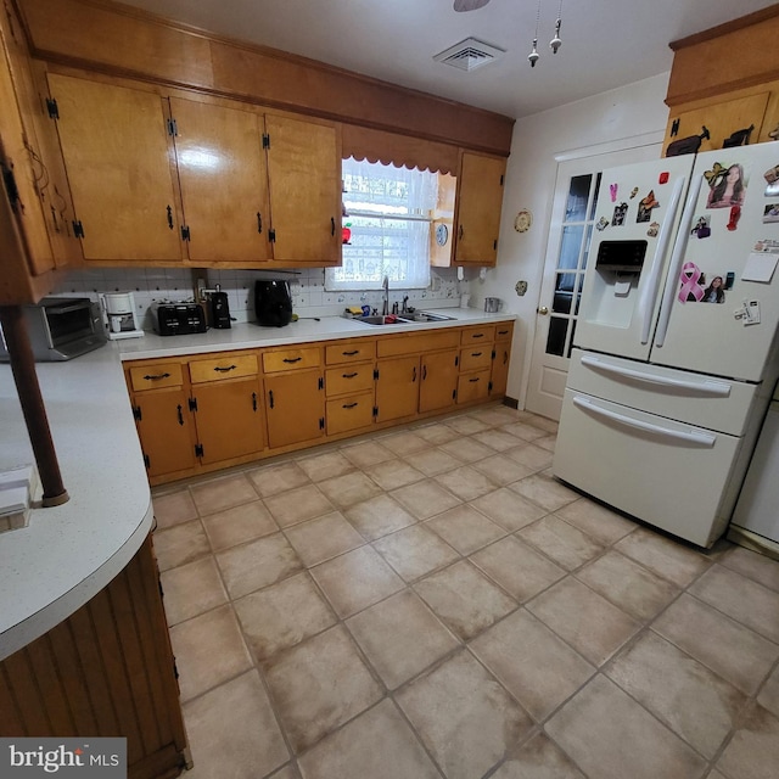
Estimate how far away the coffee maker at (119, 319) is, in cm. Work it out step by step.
Edge pixels: (115, 292), (127, 338)
Real span ≈ 27.6 cm
Span in pixels = √((127 − 115)² + (338 − 292)²) = 48 px
Focal length ≈ 410 px
Distance = focal length × real span / span in pixels = 410 × 27.6 / 48 = 235.8 cm
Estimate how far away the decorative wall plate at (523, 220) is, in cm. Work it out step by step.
Edge pixels: (523, 209), (523, 233)
Real span ≈ 20.9 cm
Span in pixels = 233 − 209 = 24 px
Distance = focal length × real span / span in pixels = 410 × 20.9 / 24 = 357.0 cm
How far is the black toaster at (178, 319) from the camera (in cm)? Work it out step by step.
Edge pixels: (152, 320), (205, 317)
Real span ≈ 33.3 cm
Span in pixels = √((205 − 152)² + (320 − 317)²) = 53 px
Distance = focal length × real span / span in pixels = 410 × 33.3 / 53 = 257.6 cm
